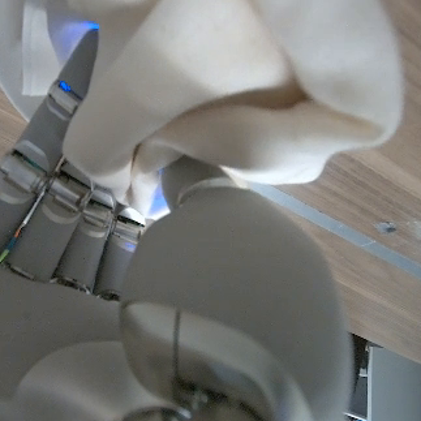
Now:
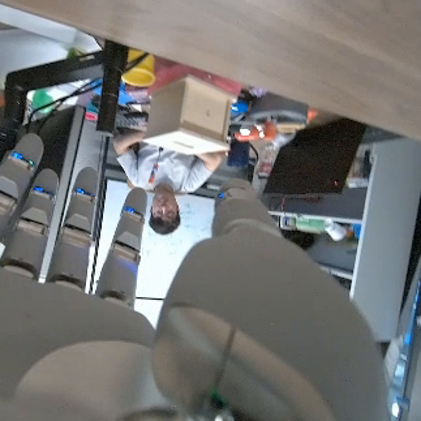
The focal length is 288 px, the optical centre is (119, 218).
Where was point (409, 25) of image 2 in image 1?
[413, 293]
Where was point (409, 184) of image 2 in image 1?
[409, 383]
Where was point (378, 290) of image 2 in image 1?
out of view
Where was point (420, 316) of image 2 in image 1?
out of view
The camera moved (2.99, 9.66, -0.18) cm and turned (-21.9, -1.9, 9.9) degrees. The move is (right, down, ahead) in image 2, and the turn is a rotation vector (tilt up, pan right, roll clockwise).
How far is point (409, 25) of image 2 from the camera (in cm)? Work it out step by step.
Same point in image 1: (413, 293)
Lens distortion: small, but non-square pixels can throw off triangulation
Depth by eye: about 34.2 cm
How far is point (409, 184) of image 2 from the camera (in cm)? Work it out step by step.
Same point in image 1: (409, 383)
Lens distortion: small, but non-square pixels can throw off triangulation
Depth by eye: about 172.8 cm
